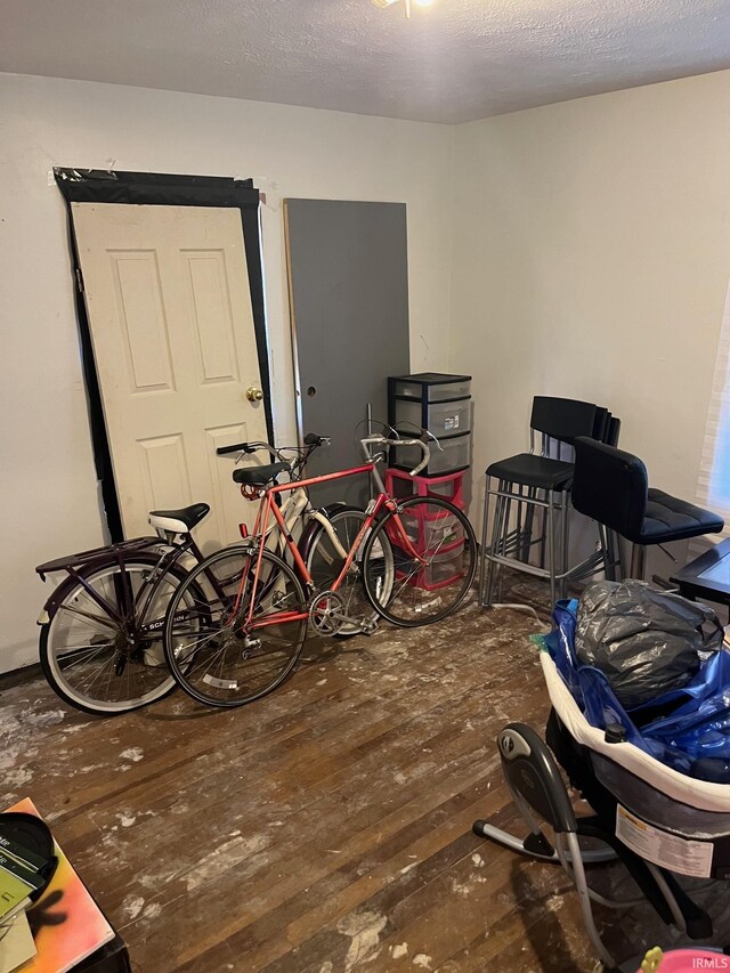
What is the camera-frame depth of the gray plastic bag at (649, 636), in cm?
137.7
